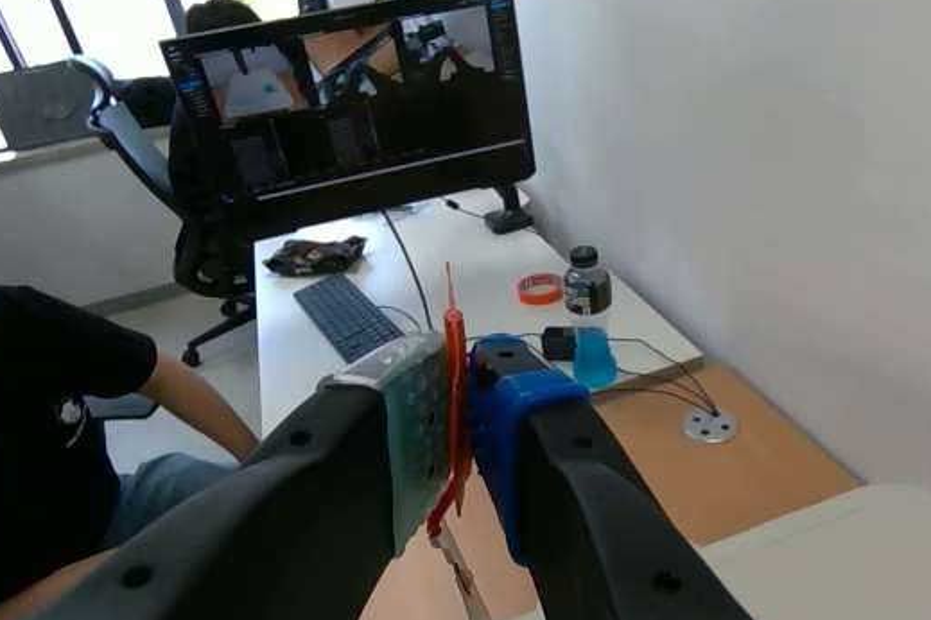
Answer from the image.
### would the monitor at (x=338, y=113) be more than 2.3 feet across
No.

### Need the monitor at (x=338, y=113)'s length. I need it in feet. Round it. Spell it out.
Two feet.

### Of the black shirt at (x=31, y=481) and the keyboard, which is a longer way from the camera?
The keyboard.

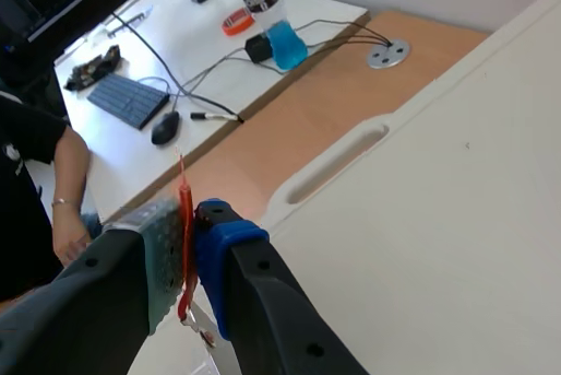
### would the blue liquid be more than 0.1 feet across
Yes.

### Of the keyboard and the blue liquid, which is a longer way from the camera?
The keyboard.

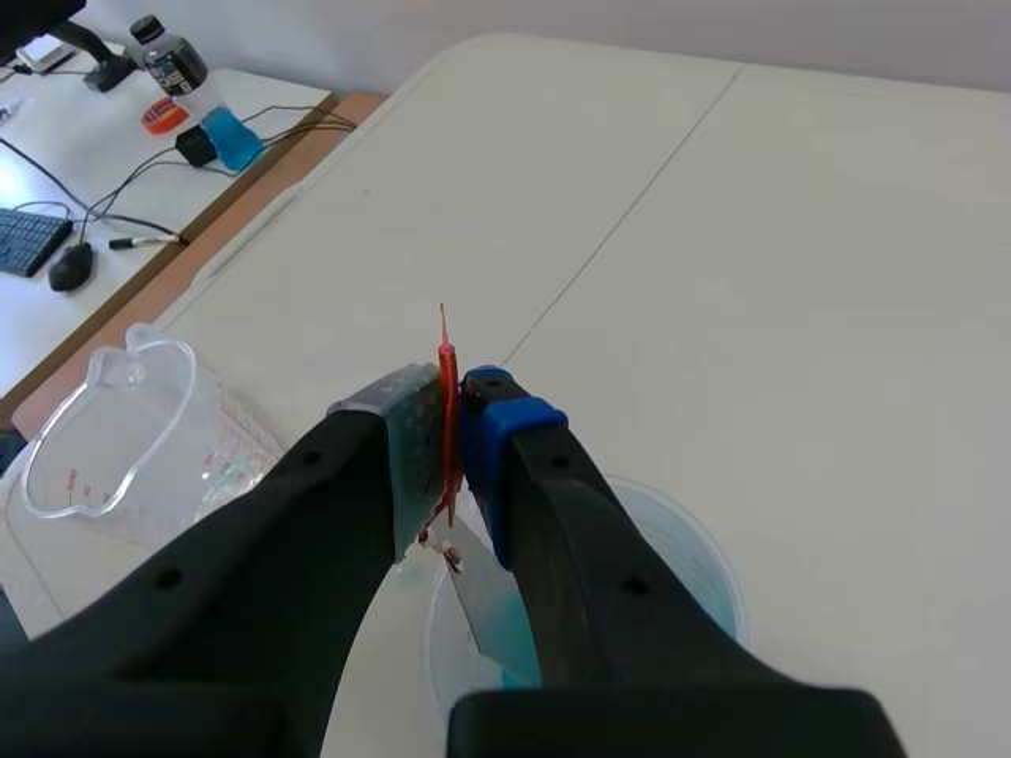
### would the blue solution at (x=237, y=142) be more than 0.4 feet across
No.

